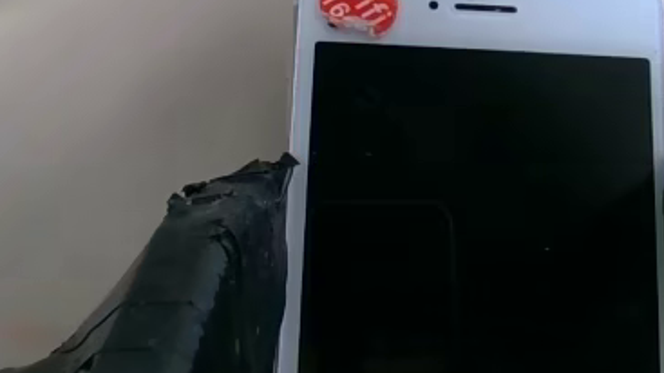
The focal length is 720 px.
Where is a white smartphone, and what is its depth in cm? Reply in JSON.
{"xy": [478, 361], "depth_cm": 9.6}
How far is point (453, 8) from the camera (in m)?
0.109
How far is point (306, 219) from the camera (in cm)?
10.1
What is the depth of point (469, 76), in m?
0.106
